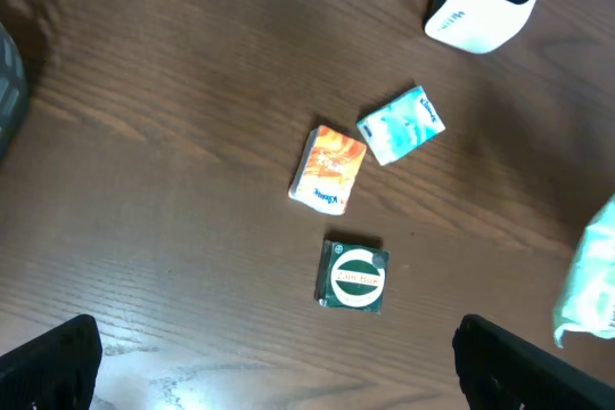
Depth-wise, along the approach, the pale green wipes pack at (596, 305) lies in front of the fingers by 4.8 in.
To be in line with the pale green wipes pack at (596, 305), the fingertips should slide 8.5 in to the right.
